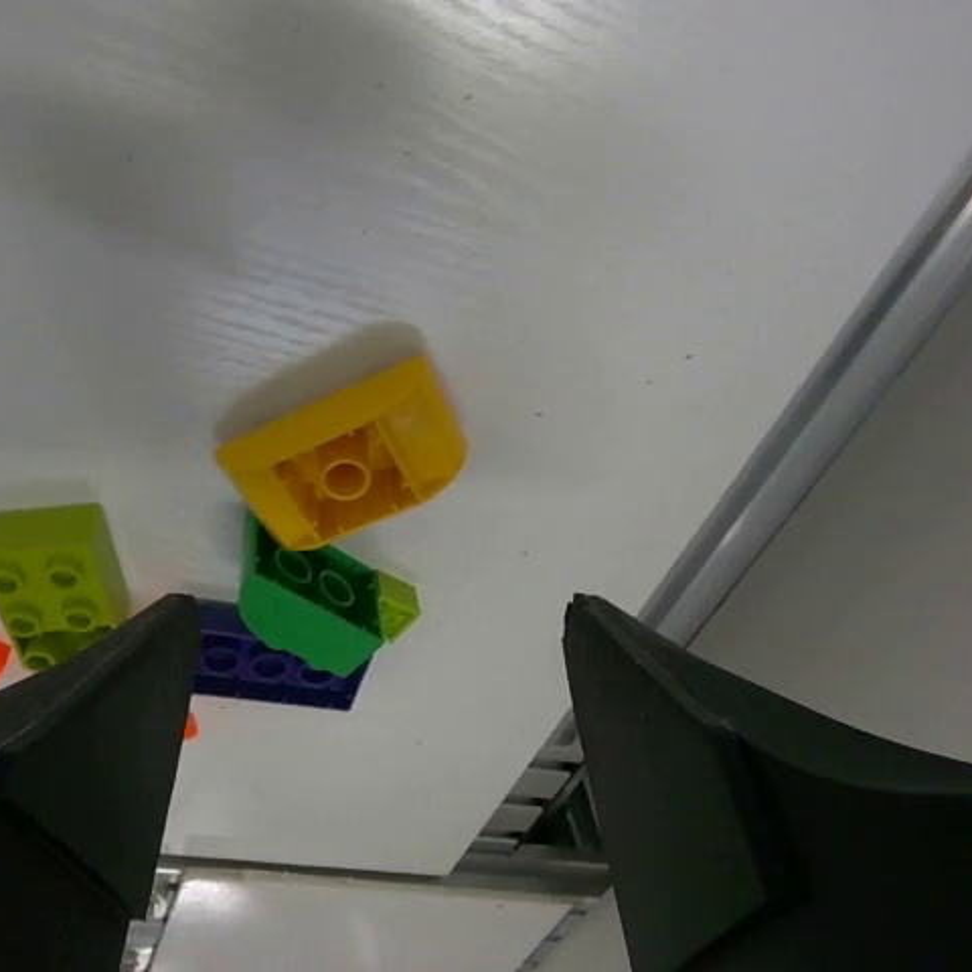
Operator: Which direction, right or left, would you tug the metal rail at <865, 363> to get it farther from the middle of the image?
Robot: Right.
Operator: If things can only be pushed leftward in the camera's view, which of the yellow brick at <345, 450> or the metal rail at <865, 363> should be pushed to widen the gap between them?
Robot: The yellow brick.
